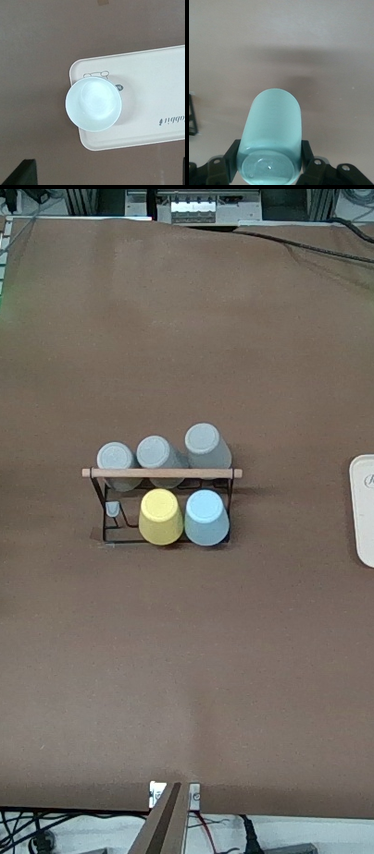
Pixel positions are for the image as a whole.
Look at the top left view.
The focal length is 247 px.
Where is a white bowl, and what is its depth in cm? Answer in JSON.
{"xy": [93, 104], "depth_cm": 56.3}
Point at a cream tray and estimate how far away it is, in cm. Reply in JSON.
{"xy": [175, 99], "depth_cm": 57.6}
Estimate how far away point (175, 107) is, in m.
0.579
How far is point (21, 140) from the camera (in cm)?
59.5
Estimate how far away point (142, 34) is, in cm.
56.2
